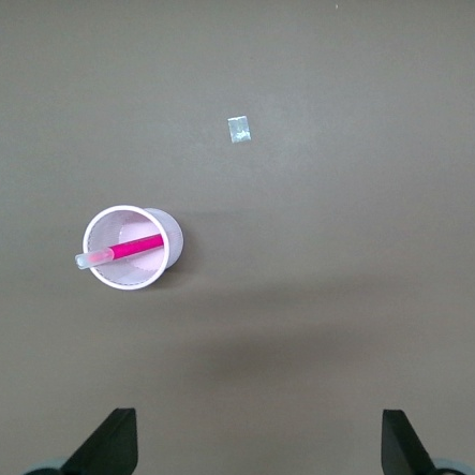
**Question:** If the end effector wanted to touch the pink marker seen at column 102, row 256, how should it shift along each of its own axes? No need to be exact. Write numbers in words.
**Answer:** nineteen centimetres left, four centimetres up and twenty-eight centimetres forward

